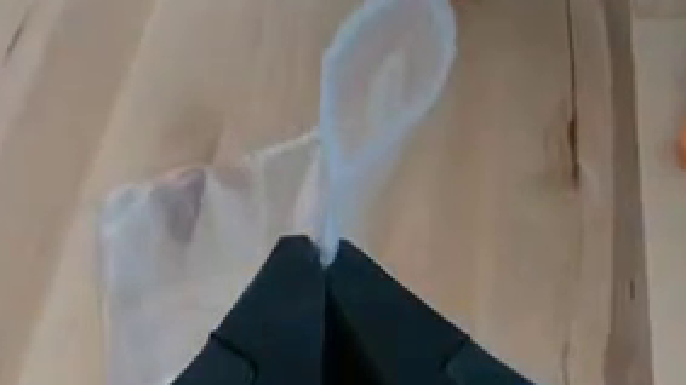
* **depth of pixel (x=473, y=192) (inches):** 9.5
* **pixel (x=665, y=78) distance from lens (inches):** 9.9
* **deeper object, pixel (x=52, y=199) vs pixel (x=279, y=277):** pixel (x=52, y=199)
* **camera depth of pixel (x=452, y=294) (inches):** 8.9
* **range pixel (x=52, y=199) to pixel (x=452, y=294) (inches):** 5.5
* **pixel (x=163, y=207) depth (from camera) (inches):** 10.1
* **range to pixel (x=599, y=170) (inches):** 9.4
